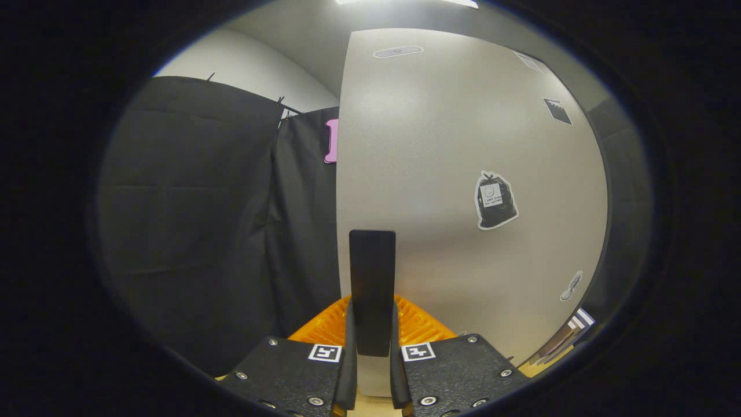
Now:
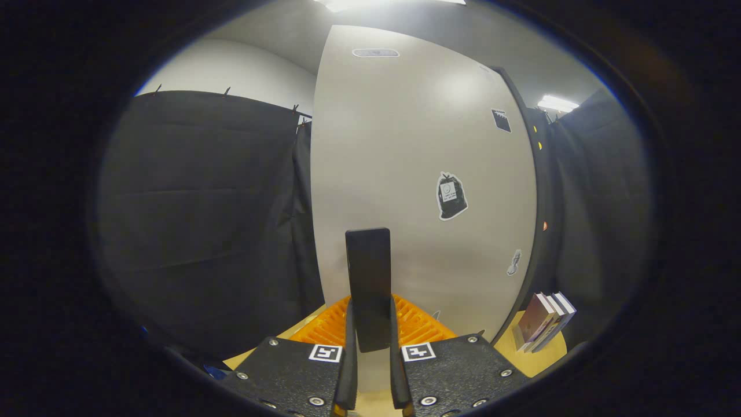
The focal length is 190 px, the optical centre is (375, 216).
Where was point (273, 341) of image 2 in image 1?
on the gripper
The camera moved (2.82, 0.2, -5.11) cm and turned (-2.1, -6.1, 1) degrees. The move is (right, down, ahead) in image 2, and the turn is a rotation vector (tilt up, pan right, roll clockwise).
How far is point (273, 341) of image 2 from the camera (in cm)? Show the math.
Same point in image 1: it moves with the camera, so can't triangulate
Depth ~ 6.2 cm
